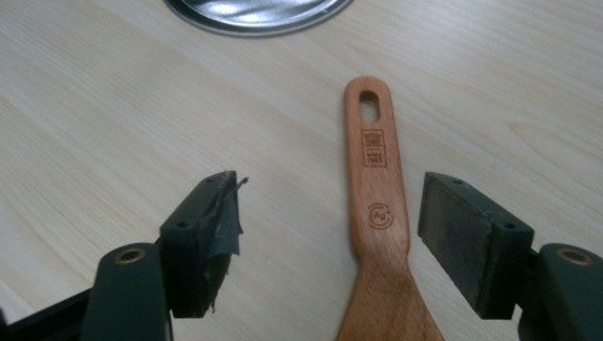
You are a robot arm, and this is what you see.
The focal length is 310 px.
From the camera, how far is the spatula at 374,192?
Approx. 14.0 cm.

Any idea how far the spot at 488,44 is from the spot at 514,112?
Approx. 4.8 cm.

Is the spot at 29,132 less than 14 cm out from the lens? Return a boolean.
False

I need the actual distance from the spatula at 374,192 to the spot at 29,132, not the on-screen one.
Approx. 19.1 cm.

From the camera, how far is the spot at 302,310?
Approx. 13.2 cm.

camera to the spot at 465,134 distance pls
Approx. 16.1 cm.

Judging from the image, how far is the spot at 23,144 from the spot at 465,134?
Approx. 23.9 cm.

